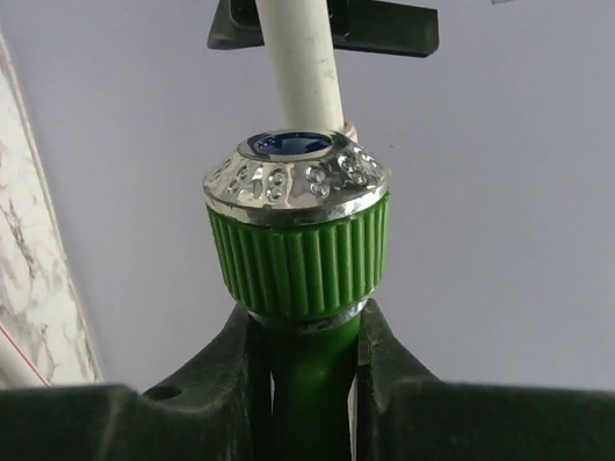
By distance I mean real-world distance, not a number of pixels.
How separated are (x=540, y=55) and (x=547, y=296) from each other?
13.84 inches

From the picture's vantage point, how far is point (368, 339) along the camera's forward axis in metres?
0.100

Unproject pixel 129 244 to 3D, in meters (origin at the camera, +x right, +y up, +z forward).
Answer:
(-0.262, -0.021, 0.687)

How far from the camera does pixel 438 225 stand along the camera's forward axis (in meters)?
0.659

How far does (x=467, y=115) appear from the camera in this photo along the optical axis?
2.076ft

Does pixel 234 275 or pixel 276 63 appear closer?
pixel 234 275

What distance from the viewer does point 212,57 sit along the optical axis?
64.3cm

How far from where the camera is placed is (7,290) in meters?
0.543

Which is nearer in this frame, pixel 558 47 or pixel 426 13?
pixel 426 13

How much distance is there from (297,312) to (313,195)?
26mm

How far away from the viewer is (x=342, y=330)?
10.4 cm

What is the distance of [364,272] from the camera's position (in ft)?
0.324

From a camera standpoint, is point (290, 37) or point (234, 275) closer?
point (234, 275)

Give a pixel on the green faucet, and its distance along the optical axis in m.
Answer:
(299,259), 0.091 m

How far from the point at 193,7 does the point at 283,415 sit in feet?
2.129

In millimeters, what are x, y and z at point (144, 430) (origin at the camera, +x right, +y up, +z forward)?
(-16, -20, 45)

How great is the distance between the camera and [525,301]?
26.43 inches

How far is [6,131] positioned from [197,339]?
0.378m
